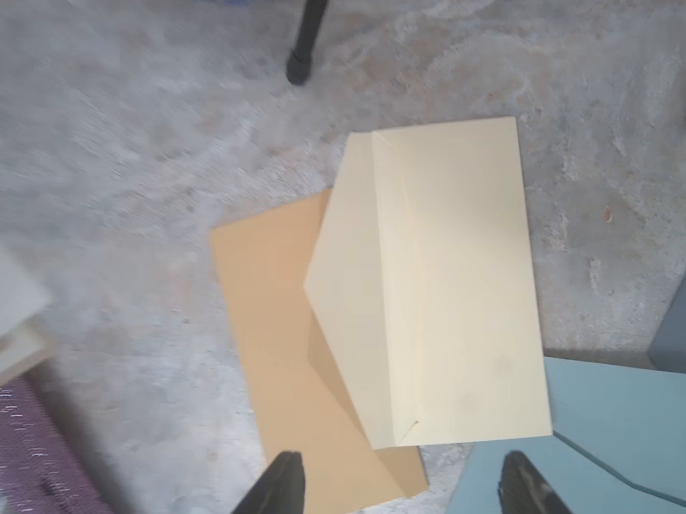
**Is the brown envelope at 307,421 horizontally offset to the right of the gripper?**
No.

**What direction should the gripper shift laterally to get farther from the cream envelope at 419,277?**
Left.

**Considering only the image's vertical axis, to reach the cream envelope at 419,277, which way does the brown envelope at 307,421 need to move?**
Up.

